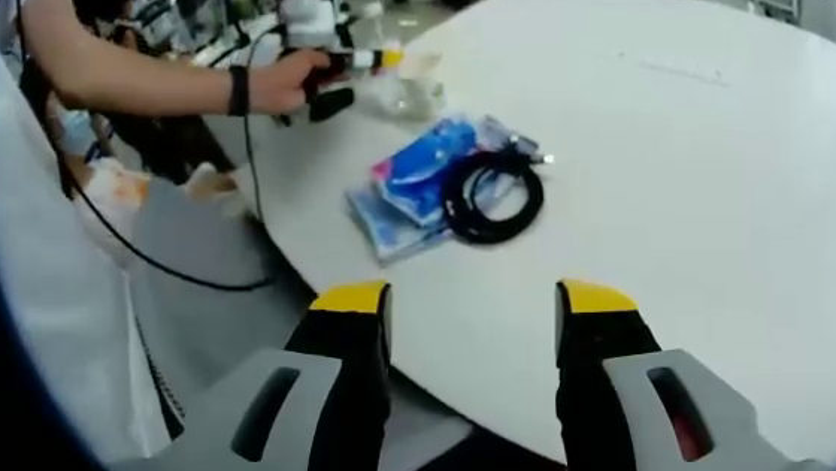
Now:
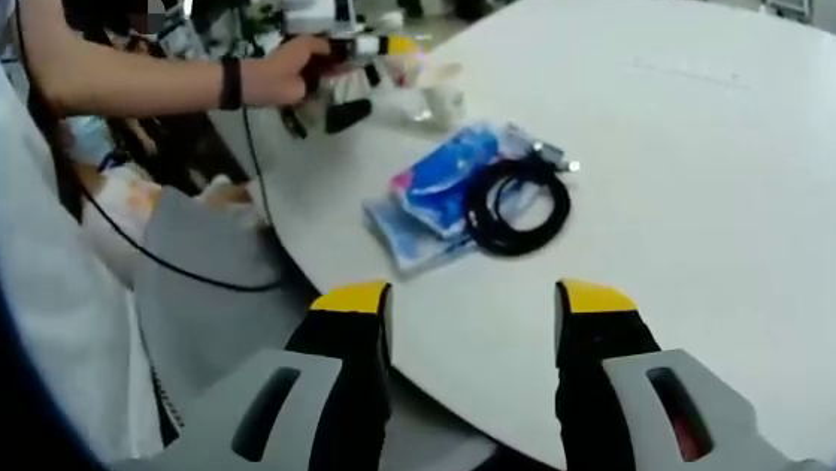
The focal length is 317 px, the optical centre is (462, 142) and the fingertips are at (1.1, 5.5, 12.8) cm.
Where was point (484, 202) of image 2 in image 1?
[461, 193]
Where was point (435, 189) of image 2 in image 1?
[413, 179]
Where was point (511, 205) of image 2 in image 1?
[486, 195]
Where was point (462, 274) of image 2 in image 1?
[439, 261]
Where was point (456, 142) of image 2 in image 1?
[434, 134]
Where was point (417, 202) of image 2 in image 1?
[396, 191]
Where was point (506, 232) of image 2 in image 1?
[481, 221]
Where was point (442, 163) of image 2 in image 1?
[421, 154]
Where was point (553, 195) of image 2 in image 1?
[527, 186]
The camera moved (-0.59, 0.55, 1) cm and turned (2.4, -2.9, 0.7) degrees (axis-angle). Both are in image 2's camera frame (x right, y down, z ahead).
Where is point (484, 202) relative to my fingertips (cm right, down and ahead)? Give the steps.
In image 1: (461, 193)
Lens distortion: small
Corrected for the turn = (461, 193) rotated by (-2.4, 2.9, -0.7) degrees = (478, 207)
Disparity in x = 478 − 484 = -6 px, too small to triangulate
Estimated depth ≈ 31.1 cm
Right of the camera = (x − centre x) × depth ÷ focal length = (484 − 462) × 31.1 ÷ 317 = 2.2 cm
Down from the camera = (y − centre y) × depth ÷ focal length = (202 − 142) × 31.1 ÷ 317 = 5.9 cm
Offset = (right, down, depth) − fingertips = (2.2, 5.9, 31.1) − (1.1, 5.5, 12.8) = (1.1, 0.4, 18.3) cm
Would the fingertips close on that exact spot? no
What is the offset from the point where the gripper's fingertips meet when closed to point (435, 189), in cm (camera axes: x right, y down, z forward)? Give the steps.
In image 1: (413, 179)
Lens distortion: small
Corrected for the turn = (413, 179) rotated by (-2.4, 2.9, -0.7) degrees = (430, 193)
Disparity in x = 430 − 435 = -5 px, too small to triangulate
Estimated depth ≈ 31.4 cm
Right of the camera = (x − centre x) × depth ÷ focal length = (435 − 462) × 31.4 ÷ 317 = -2.7 cm
Down from the camera = (y − centre y) × depth ÷ focal length = (189 − 142) × 31.4 ÷ 317 = 4.7 cm
Offset = (right, down, depth) − fingertips = (-2.7, 4.7, 31.4) − (1.1, 5.5, 12.8) = (-3.8, -0.8, 18.6) cm
Would the fingertips close on that exact spot? no
